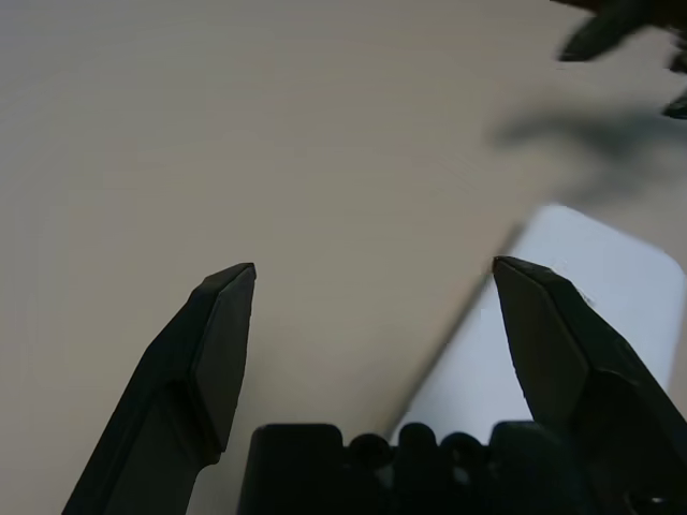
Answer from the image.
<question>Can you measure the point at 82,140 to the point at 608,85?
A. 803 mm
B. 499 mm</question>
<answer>B</answer>
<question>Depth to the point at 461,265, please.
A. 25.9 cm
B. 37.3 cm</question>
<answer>A</answer>
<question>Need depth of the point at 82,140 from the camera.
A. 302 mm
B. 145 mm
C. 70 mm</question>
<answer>A</answer>
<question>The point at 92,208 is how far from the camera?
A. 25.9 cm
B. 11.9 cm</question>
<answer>A</answer>
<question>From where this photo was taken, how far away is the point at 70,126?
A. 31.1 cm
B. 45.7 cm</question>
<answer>A</answer>
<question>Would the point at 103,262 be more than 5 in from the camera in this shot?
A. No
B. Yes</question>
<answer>B</answer>
